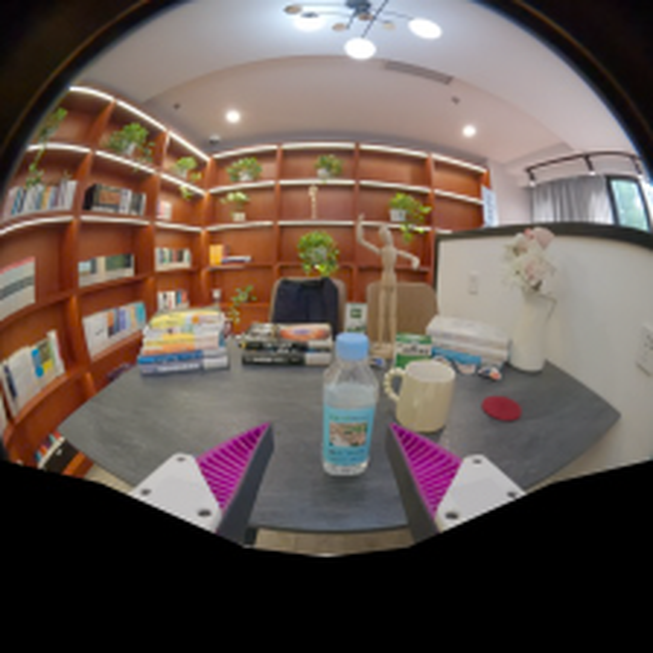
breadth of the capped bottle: 2 inches
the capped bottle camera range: 9 inches
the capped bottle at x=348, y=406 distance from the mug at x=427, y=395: 6 inches
